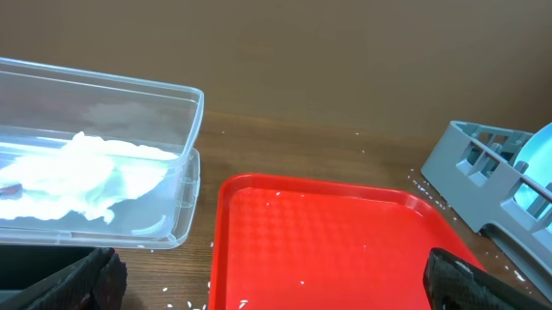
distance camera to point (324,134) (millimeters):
612
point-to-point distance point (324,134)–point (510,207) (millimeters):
317
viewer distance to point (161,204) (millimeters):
343
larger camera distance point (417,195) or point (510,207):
point (417,195)
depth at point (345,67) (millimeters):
588
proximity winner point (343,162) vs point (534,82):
point (343,162)
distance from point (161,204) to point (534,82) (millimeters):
765
